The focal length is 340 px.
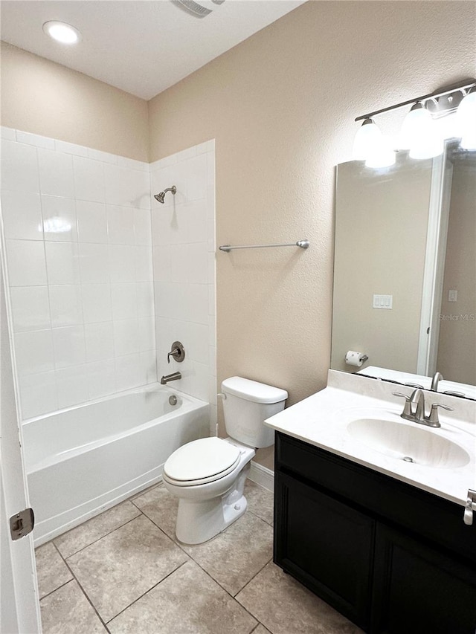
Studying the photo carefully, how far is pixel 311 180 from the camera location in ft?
5.82

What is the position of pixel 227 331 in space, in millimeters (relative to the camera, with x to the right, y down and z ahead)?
(-75, 98, 2330)

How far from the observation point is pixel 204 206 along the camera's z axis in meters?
2.35

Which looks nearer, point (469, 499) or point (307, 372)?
point (469, 499)

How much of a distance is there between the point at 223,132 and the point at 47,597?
2631 millimetres

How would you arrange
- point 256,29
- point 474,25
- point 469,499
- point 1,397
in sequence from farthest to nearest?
point 256,29
point 474,25
point 469,499
point 1,397

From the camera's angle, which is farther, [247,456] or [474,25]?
[247,456]

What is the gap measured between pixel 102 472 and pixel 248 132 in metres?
2.23

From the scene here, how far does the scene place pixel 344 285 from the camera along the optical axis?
1.70 m

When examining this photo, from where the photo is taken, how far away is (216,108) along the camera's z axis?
2.19m

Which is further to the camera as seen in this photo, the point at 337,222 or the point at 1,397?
the point at 337,222

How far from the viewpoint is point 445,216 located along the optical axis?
1376 millimetres

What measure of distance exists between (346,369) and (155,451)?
140 centimetres

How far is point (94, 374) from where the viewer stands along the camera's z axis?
2598 millimetres

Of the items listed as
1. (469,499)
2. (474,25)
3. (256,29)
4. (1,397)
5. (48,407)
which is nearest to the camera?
(1,397)

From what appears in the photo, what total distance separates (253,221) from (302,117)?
2.00 ft

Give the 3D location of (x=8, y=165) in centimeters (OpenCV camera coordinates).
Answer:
(-141, -94, 207)

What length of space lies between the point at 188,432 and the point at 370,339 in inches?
58.2

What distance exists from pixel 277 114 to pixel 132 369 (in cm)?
216

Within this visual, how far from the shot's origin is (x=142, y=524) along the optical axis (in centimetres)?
193

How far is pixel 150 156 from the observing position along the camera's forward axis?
2764mm

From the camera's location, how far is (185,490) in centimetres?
163

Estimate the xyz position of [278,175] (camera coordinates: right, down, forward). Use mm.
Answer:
(231, -804, 1910)
